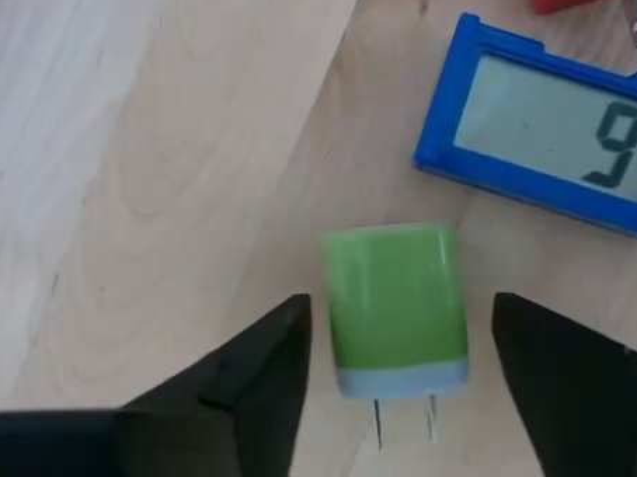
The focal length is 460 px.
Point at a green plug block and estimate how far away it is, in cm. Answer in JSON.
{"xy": [389, 293], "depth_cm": 9.1}
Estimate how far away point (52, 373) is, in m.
0.125
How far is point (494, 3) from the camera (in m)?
0.111
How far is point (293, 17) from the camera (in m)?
0.115
